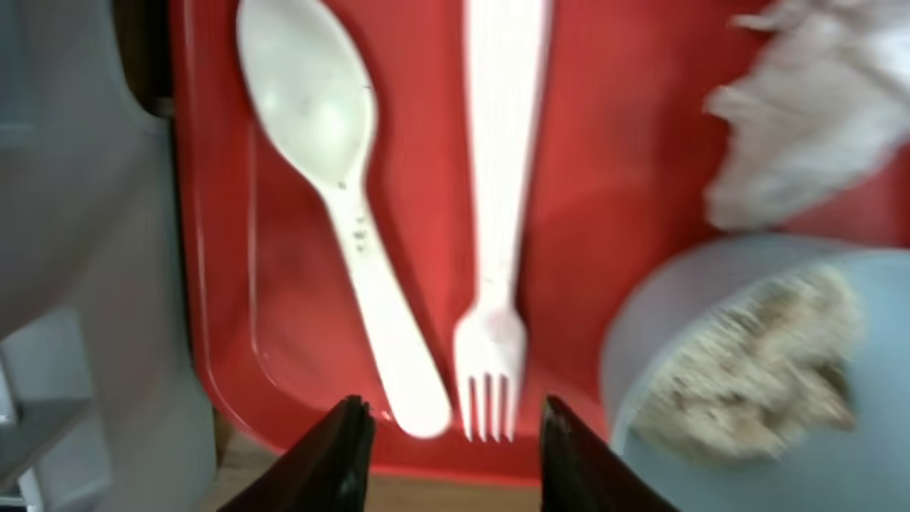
Prompt: How far is the fork at (498, 187) beyond where the jaws currently end, along the gripper axis in m? Roughly is fine. Digits only.
Response: 0.07

Prompt: Tool tip moves 0.03 meters along its heading. Still short of the white spoon at (334, 187) afterwards?
Response: Yes

Prompt: What left-right shift would put the TCP in line with the red tray at (597, 256) in m? Roughly is fine. Digits only. Positive means right.
Response: +0.05

Prompt: Please report the distance between the fingertips and the light blue bowl at (640, 342). Answer in m. Roughly is fine. Digits only.
Response: 0.08

Prompt: The gripper needs to line up with the pale food scraps at (754, 357); what side-to-side move does that take in m? Roughly is fine. Digits only. Use signs: + is right.
Response: +0.10

Prompt: Find the distance between the pale food scraps at (754, 357) and the camera. Answer in m. Roughly is fine. Digits only.
Response: 0.16

